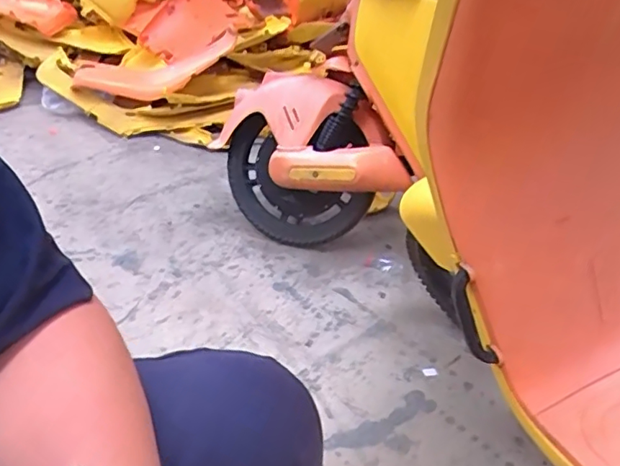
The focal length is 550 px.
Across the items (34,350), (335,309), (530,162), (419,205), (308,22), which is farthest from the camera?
(308,22)

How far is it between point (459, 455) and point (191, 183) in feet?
3.624

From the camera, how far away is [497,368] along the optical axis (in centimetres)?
72.4

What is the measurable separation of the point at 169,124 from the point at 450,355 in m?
1.402

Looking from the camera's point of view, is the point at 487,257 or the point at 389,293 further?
the point at 389,293

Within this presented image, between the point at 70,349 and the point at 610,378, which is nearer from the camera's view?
the point at 70,349

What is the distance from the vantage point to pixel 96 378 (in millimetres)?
268

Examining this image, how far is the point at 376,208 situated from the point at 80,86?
4.339 feet

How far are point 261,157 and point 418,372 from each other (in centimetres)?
63.5

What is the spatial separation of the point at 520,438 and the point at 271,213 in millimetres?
779

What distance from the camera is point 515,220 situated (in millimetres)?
705

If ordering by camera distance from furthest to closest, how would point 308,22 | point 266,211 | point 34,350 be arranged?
1. point 308,22
2. point 266,211
3. point 34,350

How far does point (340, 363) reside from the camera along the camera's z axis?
105.7 cm

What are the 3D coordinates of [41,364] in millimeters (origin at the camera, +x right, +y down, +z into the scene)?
(-130, 63, 261)

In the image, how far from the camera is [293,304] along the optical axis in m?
1.201

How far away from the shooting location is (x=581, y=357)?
76.6 cm

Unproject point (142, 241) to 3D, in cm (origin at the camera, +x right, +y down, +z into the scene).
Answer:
(-42.1, 2.1, 136.8)

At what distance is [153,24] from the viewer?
8.047 feet

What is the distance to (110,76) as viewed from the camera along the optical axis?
2.217 metres

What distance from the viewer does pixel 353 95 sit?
1.186 meters

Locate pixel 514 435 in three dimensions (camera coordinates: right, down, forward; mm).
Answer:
(347, 343, 950)

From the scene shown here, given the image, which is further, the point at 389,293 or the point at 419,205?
the point at 389,293

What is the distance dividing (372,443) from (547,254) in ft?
1.392
